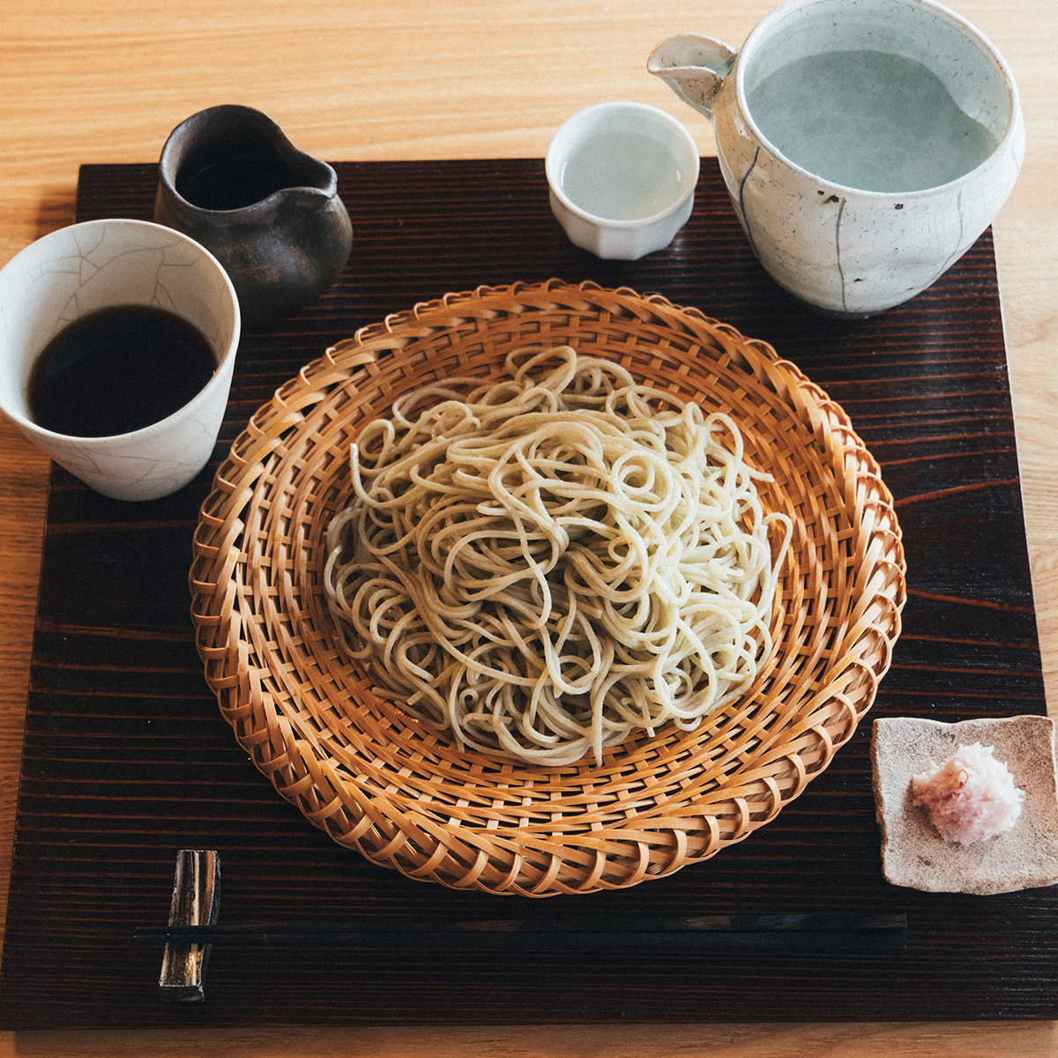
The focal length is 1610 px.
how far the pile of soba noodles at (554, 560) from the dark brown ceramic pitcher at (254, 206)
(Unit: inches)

around 6.0 inches

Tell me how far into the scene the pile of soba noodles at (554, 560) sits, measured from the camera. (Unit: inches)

around 20.6 inches

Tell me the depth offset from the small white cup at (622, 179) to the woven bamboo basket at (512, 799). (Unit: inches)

around -3.5 inches

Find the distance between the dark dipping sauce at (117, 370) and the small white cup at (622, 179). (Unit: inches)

around 7.6 inches

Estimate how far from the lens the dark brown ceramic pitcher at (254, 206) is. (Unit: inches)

around 20.8 inches

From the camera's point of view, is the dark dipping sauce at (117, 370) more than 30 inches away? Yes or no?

no

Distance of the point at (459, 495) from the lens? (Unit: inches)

around 20.9 inches

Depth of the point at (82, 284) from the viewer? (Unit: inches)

around 21.2 inches

